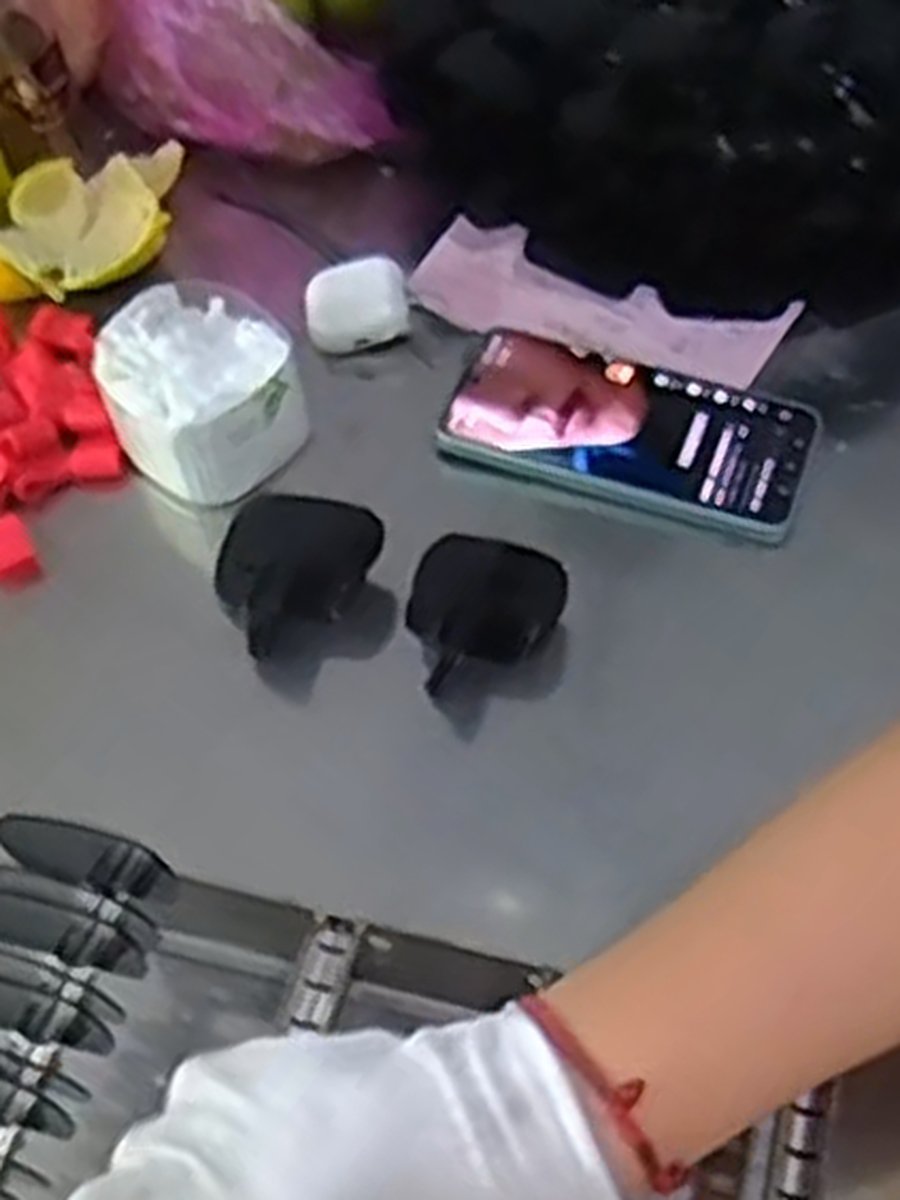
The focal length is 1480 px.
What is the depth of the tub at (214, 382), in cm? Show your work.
Opposite edges: (201, 282), (201, 509)
True span across the view ≈ 10.1 cm
Apparent span = 509 − 282 = 227 px
Depth = focal length × true span ÷ apparent span = 1480 × 10.1 ÷ 227 = 65.9 cm
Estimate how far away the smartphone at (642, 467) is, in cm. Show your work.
Opposite edges: (452, 394), (802, 479)
True span across the view ≈ 16.1 cm
Apparent span = √((802 − 452)² + (479 − 394)²) = 360 px
Depth = focal length × true span ÷ apparent span = 1480 × 16.1 ÷ 360 = 66.2 cm
